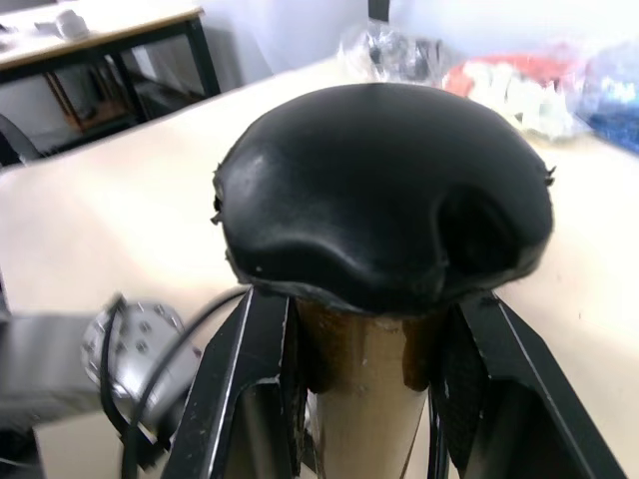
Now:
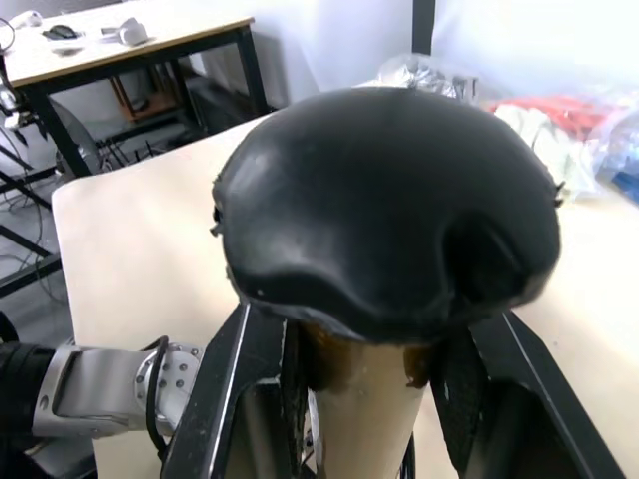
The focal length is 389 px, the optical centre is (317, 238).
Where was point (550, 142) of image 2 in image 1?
[521, 93]
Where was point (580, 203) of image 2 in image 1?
[557, 147]
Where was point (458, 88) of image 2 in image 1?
[422, 50]
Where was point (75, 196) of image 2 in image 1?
[10, 188]
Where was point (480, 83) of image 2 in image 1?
[444, 44]
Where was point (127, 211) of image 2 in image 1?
[72, 198]
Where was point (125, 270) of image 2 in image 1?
[71, 258]
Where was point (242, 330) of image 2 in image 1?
on the gripper
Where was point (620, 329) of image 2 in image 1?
[622, 260]
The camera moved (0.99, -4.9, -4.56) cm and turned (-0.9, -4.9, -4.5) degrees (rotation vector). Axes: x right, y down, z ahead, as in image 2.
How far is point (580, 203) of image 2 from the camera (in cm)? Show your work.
In image 1: (557, 147)
Lens distortion: small
Without the rotation = (557, 147) rotated by (0.9, 4.9, 4.5) degrees = (614, 157)
Shift in y = 157 − 203 = -46 px
Pixels from centre = 157 − 238 = -81 px
Depth = (focal length × move down − pixels from centre × move ahead) ÷ shift = (389 × (-4.9) − (-81) × (-4.56)) ÷ (-46) = (-1906.1 − 369.36) ÷ (-46) = -2275.46 ÷ (-46) = 49.5 cm
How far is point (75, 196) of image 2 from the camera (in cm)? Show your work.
In image 1: (10, 188)
Lens distortion: small
Without the rotation = (10, 188) rotated by (0.9, 4.9, 4.5) degrees = (65, 164)
Shift in y = 164 − 196 = -32 px
Pixels from centre = 164 − 238 = -74 px
Depth = (focal length × move down − pixels from centre × move ahead) ÷ shift = (389 × (-4.9) − (-74) × (-4.56)) ÷ (-32) = (-1906.1 − 337.44) ÷ (-32) = -2243.54 ÷ (-32) = 70.1 cm
